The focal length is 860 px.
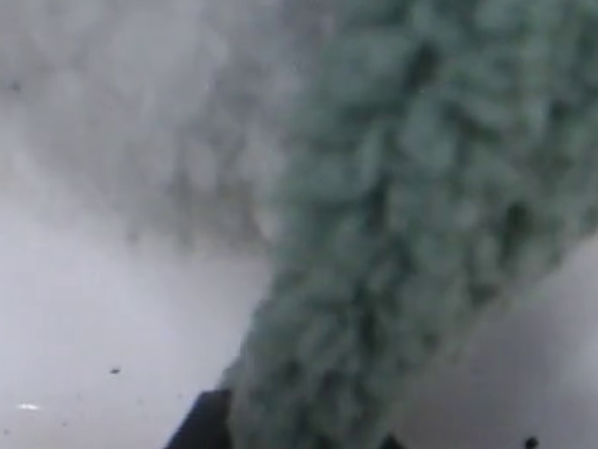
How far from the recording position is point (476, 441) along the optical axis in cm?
13.8

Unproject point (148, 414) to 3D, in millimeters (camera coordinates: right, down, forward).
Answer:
(-27, 34, 152)

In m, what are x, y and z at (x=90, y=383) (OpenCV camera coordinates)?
(-0.039, 0.029, 0.157)

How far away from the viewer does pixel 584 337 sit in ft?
0.45

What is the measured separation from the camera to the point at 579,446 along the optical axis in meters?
0.13

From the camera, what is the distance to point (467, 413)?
5.46 inches

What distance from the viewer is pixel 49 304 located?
0.16 metres

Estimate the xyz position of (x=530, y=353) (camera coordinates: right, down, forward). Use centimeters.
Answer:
(3.6, 2.0, 13.8)

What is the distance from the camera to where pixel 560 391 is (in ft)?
0.45

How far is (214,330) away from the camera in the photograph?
15.1cm

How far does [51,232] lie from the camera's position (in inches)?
6.56

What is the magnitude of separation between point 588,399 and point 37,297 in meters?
0.10

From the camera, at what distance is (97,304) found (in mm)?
161
